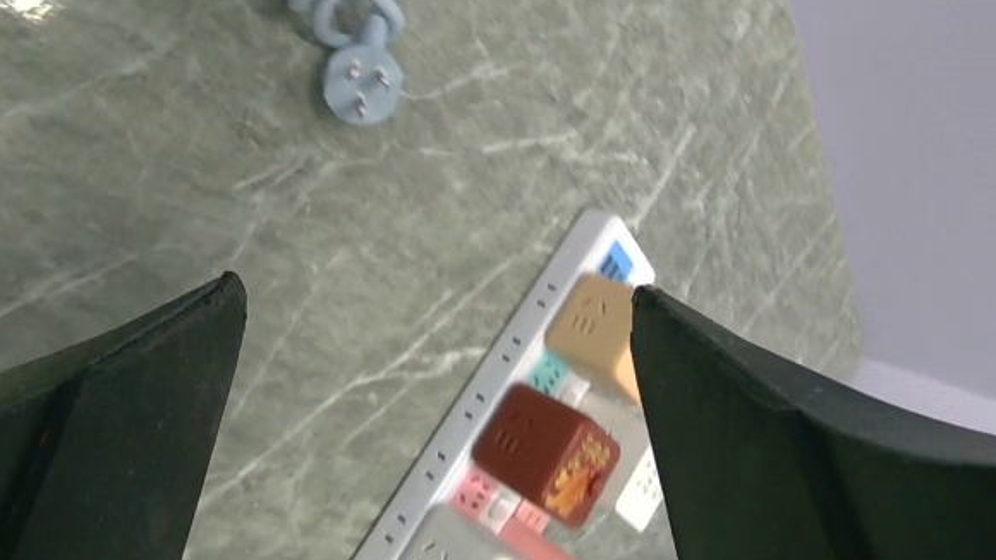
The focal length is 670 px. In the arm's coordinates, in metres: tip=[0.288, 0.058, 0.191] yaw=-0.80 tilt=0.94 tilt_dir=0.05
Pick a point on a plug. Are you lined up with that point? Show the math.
Plug: at (364, 76)
Going straight down, the gripper lands at: (163, 183)
Error right in the image ≈ 0.083 m
Error up in the image ≈ 0.044 m
Image right, in the arm's axes = (cos(yaw), sin(yaw)) = (cos(-0.80), sin(-0.80)) = (0.697, -0.717)
Image up, in the arm's axes = (-sin(yaw), cos(yaw)) = (0.717, 0.697)
Move = error right * image right + error up * image up = 0.083 * (0.697, -0.717) + 0.044 * (0.717, 0.697) = (0.089, -0.029) m
Target = tip + move = (0.288, 0.058) + (0.089, -0.029) = (0.377, 0.029) m
Length of the move = sqrt(0.089^2 + (-0.029)^2) = 0.094 m
Lined up (within 0.02 m)? 0.094 >= 0.02, so no
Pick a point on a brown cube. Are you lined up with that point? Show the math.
Brown cube: at (540, 445)
Going straight down, the gripper lands at: (163, 183)
Error right in the image ≈ 0.166 m
Error up in the image ≈ -0.158 m
Image right, in the arm's axes = (cos(yaw), sin(yaw)) = (cos(-0.80), sin(-0.80)) = (0.697, -0.717)
Image up, in the arm's axes = (-sin(yaw), cos(yaw)) = (0.717, 0.697)
Move = error right * image right + error up * image up = 0.166 * (0.697, -0.717) + (-0.158) * (0.717, 0.697) = (0.002, -0.229) m
Target = tip + move = (0.288, 0.058) + (0.002, -0.229) = (0.290, -0.171) m
Length of the move = sqrt(0.002^2 + (-0.229)^2) = 0.229 m
Lined up (within 0.02 m)? 0.229 >= 0.02, so no
